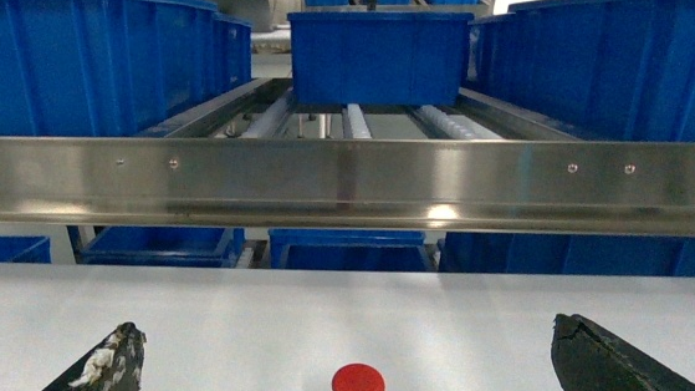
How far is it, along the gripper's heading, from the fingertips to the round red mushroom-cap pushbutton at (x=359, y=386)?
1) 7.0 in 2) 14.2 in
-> 1)
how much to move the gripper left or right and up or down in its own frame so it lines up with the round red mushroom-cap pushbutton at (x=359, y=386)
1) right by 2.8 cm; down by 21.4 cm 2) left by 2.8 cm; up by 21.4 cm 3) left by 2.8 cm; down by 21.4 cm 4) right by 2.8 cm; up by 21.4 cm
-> 1)
